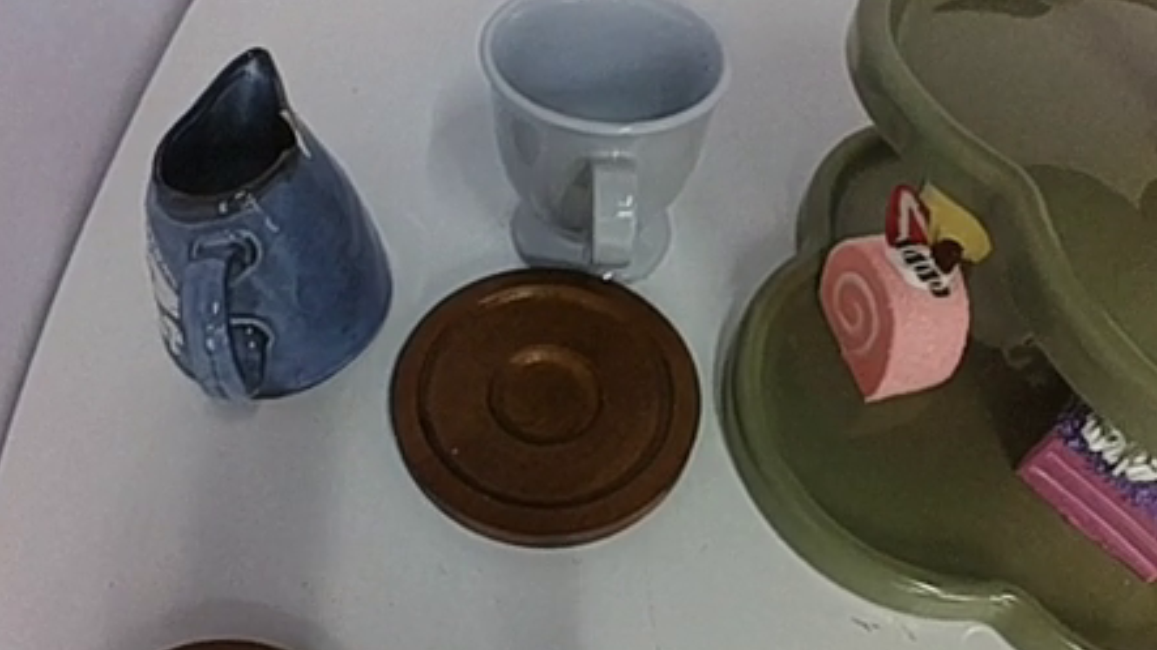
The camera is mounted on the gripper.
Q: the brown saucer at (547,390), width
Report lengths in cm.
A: roughly 10.7 cm
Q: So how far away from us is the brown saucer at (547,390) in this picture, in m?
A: roughly 0.315 m
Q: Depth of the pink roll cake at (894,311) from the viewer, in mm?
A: roughly 300 mm
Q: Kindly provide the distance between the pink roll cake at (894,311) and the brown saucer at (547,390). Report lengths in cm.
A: roughly 12.5 cm
